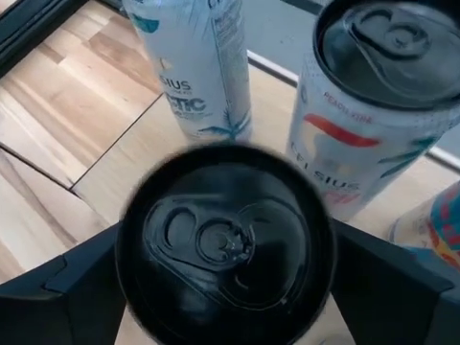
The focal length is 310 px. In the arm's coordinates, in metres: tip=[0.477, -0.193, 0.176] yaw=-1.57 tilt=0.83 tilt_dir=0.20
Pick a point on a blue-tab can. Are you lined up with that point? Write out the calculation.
Blue-tab can: at (457, 225)
Spot straight below the gripper: (230, 227)
Error right in the picture ≈ 0.096 m
Error up in the picture ≈ 0.009 m
Picture right, in the arm's axes = (cos(yaw), sin(yaw)) = (cos(-1.57), sin(-1.57)) = (0.001, -1.000)
Picture up, in the arm's axes = (-sin(yaw), cos(yaw)) = (1.000, 0.001)
Move = error right × picture right + error up × picture up = 0.096 × (0.001, -1.000) + 0.009 × (1.000, 0.001) = (0.009, -0.096) m
Goal = tip + move = (0.477, -0.193) + (0.009, -0.096) = (0.486, -0.289) m
Distance to move = √(0.009² + (-0.096)²) = 0.096 m
Lined up (within 0.02 m)? 0.096 ≥ 0.02, so no
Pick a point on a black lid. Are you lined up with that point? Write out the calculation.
Black lid: at (225, 245)
Spot straight below the gripper: (230, 227)
Error right in the picture ≈ 0.001 m
Error up in the picture ≈ -0.012 m
Picture right, in the arm's axes = (cos(yaw), sin(yaw)) = (cos(-1.57), sin(-1.57)) = (0.001, -1.000)
Picture up, in the arm's axes = (-sin(yaw), cos(yaw)) = (1.000, 0.001)
Move = error right × picture right + error up × picture up = 0.001 × (0.001, -1.000) + (-0.012) × (1.000, 0.001) = (-0.012, -0.001) m
Goal = tip + move = (0.477, -0.193) + (-0.012, -0.001) = (0.465, -0.194) m
Distance to move = √((-0.012)² + (-0.001)²) = 0.012 m
Lined up (within 0.02 m)? 0.012 < 0.02, so yes
